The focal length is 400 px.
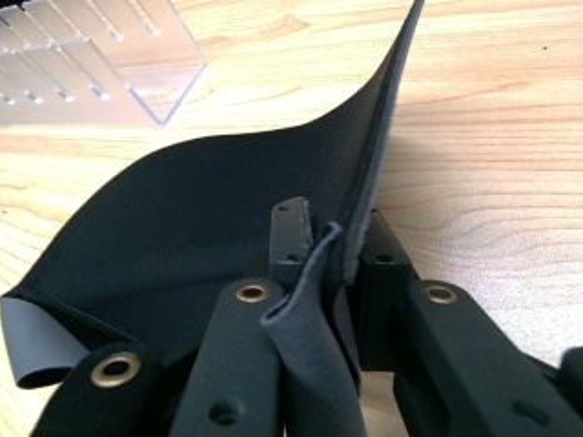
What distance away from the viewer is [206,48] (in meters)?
0.29

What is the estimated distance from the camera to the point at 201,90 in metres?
0.26

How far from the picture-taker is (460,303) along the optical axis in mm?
72

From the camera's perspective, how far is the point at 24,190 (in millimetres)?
278

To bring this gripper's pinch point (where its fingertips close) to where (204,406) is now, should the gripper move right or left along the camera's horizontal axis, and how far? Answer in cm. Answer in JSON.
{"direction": "left", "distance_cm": 2.0}

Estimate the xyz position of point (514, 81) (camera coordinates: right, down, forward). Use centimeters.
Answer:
(9.8, -6.1, 17.3)

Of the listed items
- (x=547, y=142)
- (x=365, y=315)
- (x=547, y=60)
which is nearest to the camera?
(x=365, y=315)

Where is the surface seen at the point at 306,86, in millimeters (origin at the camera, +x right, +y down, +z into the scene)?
(9, -75, 225)

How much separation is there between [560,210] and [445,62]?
96mm

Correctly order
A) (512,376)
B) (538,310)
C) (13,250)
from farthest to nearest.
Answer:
(13,250), (538,310), (512,376)

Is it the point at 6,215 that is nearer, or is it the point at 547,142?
the point at 547,142

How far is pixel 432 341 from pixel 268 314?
0.03 metres

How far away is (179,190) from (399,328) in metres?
0.15

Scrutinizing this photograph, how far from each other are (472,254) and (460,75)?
0.10m

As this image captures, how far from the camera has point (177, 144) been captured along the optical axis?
0.22m

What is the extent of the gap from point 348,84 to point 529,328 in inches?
5.76

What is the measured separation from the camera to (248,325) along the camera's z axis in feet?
0.22

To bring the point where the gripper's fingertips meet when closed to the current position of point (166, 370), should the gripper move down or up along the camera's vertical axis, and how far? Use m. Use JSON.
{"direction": "down", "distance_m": 0.018}

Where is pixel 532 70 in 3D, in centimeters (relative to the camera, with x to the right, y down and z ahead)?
(10.6, -6.5, 17.3)

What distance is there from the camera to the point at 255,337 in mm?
63

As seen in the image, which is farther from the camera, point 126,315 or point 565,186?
point 126,315

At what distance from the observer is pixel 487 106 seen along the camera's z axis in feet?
0.56

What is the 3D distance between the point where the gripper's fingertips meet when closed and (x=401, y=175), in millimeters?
71

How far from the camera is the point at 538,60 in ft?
0.57

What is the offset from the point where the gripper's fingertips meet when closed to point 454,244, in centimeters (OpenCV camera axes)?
(5.0, 0.3, 3.1)

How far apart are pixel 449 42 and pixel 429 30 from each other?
0.056 feet

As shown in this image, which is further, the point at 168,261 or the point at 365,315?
the point at 168,261
